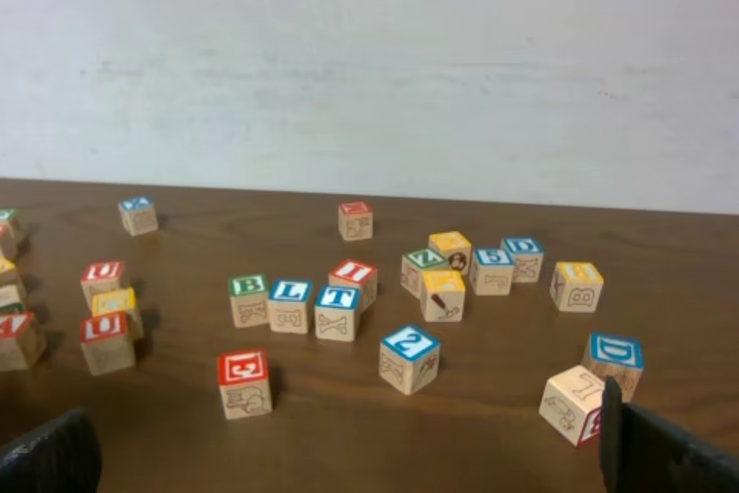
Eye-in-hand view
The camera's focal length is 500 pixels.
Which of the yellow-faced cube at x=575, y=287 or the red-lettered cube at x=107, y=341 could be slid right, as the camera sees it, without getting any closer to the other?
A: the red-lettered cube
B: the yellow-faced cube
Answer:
B: the yellow-faced cube
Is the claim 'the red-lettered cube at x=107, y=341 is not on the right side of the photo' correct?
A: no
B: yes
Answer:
B: yes
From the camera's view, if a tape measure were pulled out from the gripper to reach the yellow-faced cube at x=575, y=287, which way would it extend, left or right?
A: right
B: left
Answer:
A: right
